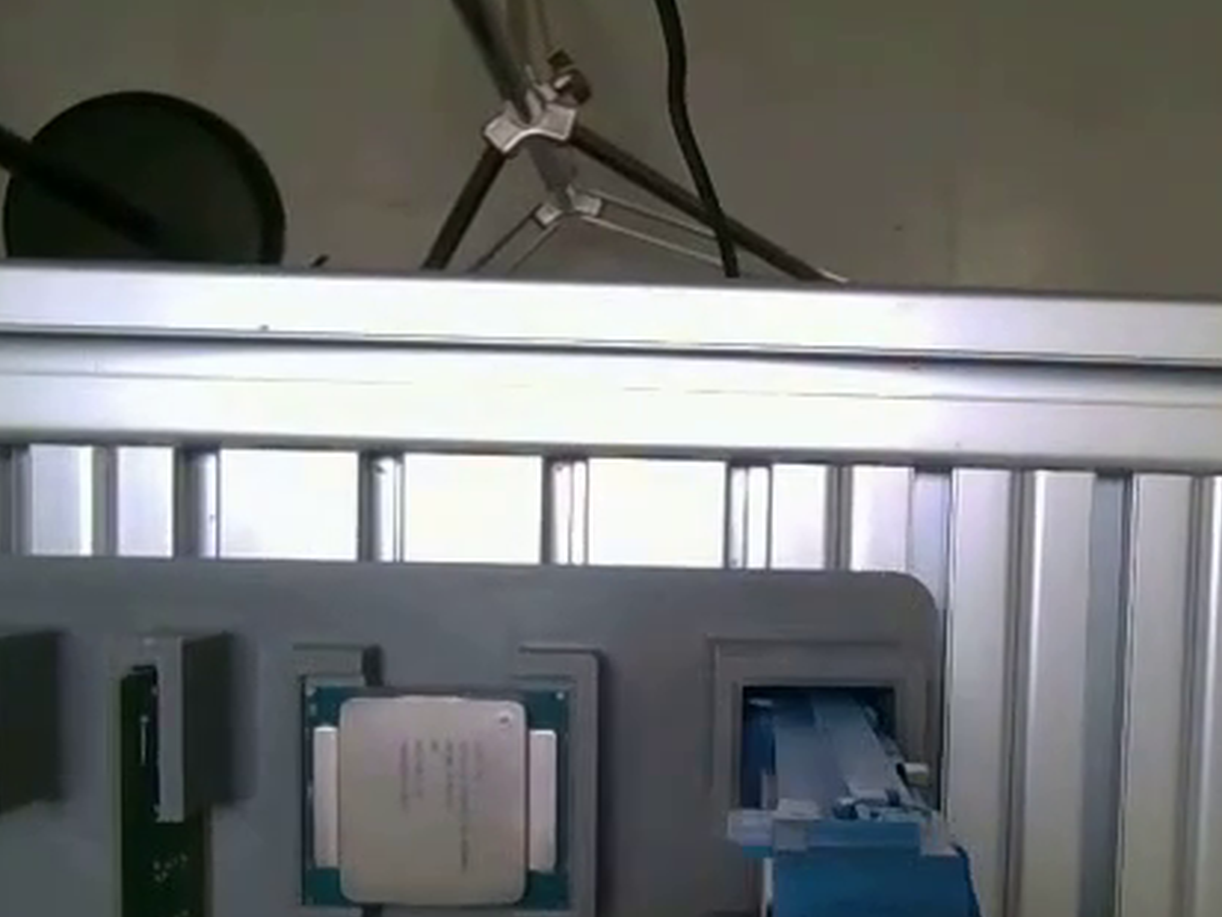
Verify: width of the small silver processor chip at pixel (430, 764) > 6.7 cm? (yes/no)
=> No
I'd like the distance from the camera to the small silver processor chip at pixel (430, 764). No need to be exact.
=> 0.23 m
